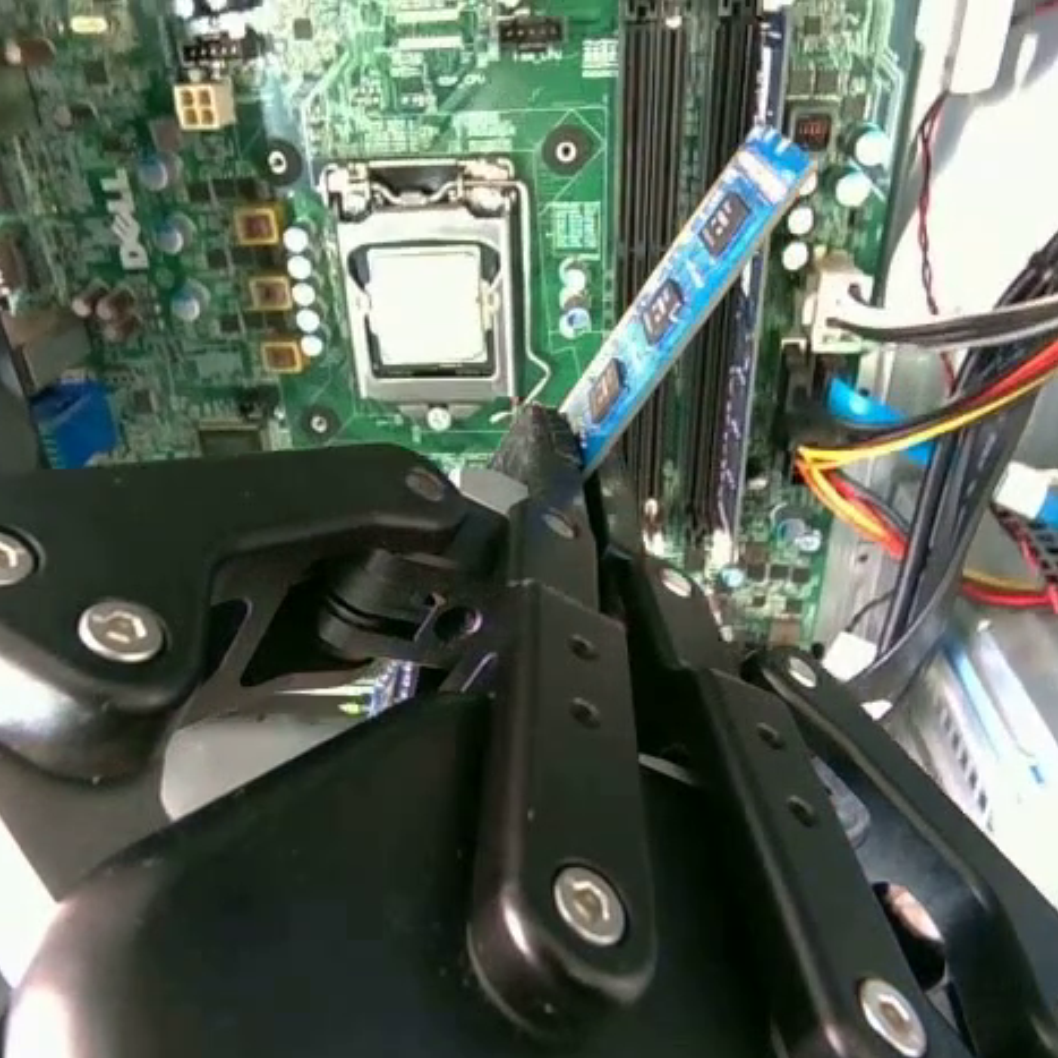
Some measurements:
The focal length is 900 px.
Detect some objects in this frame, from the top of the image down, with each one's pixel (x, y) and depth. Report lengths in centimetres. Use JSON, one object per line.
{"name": "white power connector", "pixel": [198, 105], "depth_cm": 21.5}
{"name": "white power connector", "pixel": [834, 277], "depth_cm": 21.4}

